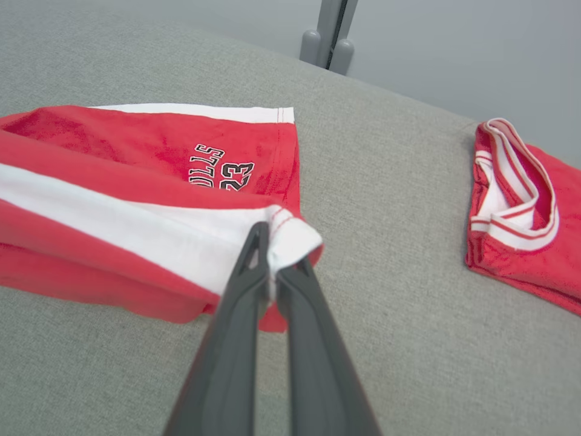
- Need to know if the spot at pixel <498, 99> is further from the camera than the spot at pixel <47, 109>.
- yes
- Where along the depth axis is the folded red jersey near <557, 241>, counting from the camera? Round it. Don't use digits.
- twenty-six centimetres
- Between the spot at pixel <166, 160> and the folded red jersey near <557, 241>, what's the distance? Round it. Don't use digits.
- thirty-five centimetres
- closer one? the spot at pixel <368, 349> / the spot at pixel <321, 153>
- the spot at pixel <368, 349>
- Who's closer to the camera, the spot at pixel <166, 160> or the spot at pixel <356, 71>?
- the spot at pixel <166, 160>
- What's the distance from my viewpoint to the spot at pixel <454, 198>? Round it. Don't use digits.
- twenty-nine centimetres
